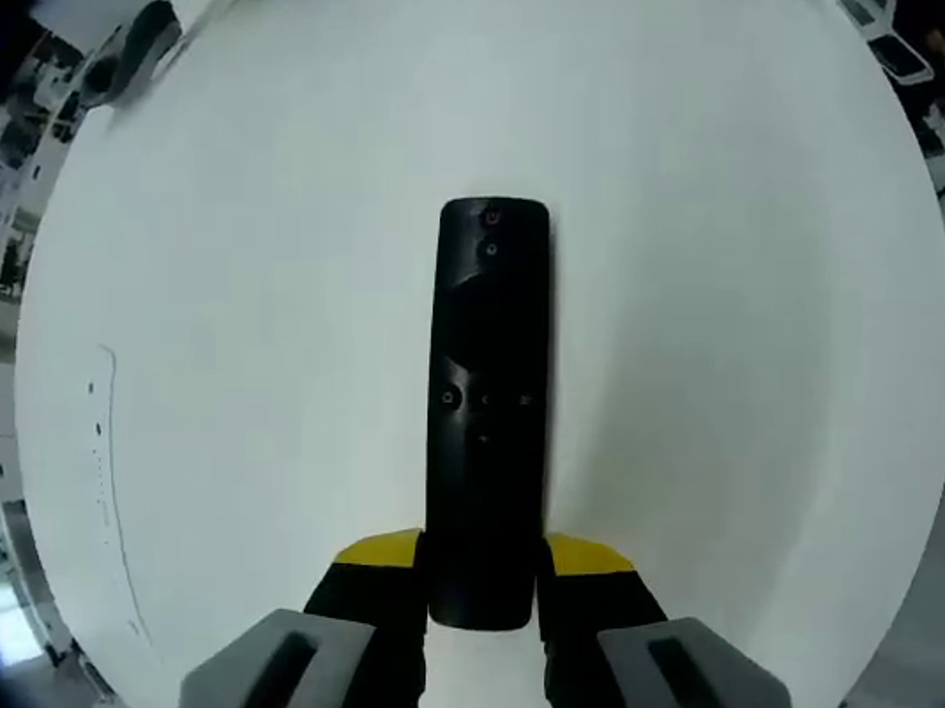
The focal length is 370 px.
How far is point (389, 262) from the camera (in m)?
0.14
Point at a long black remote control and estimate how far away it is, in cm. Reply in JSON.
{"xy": [481, 551], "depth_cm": 10.1}
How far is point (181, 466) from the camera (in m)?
0.14
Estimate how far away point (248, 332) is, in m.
0.14
